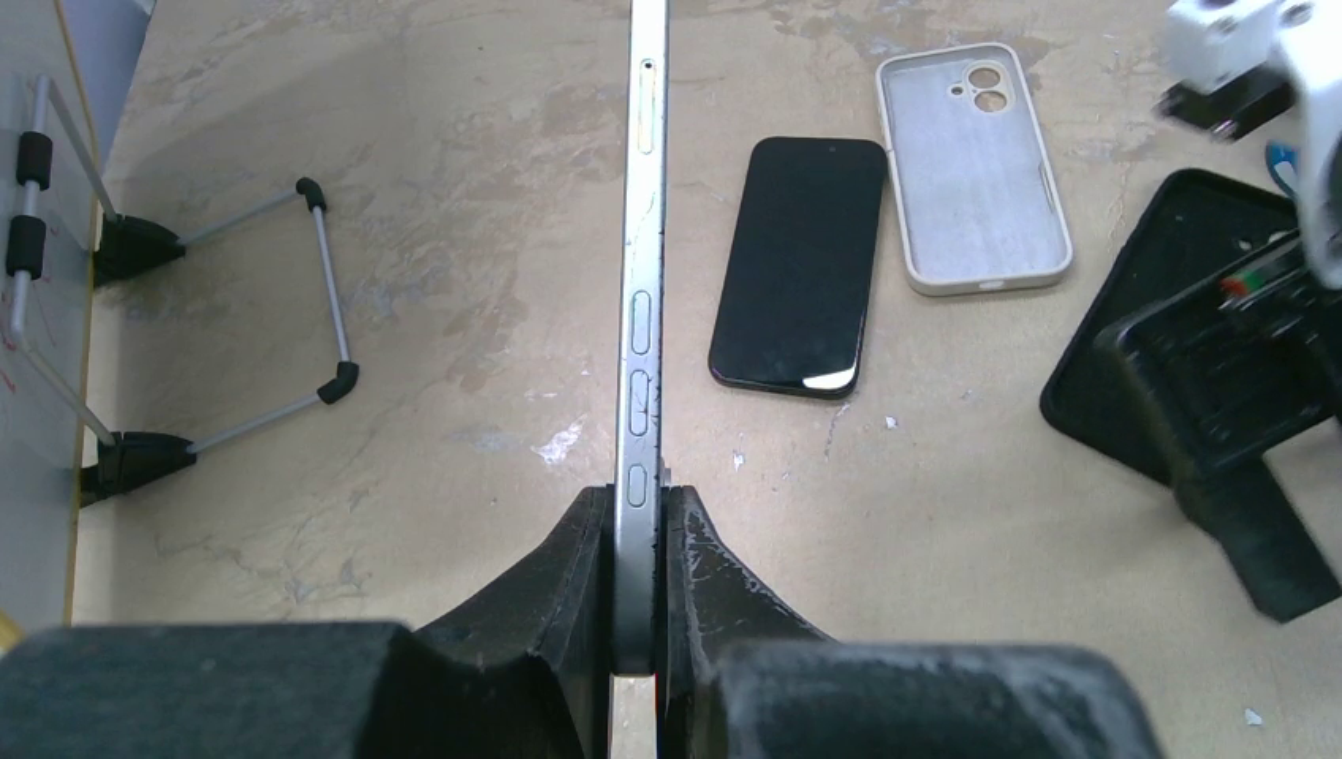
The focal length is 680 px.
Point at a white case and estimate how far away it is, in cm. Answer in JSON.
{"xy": [970, 173], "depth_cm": 34.7}
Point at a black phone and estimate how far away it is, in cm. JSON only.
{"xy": [785, 348], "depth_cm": 32.3}
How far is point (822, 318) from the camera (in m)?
0.325
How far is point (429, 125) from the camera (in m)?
0.434
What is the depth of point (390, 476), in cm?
33.8
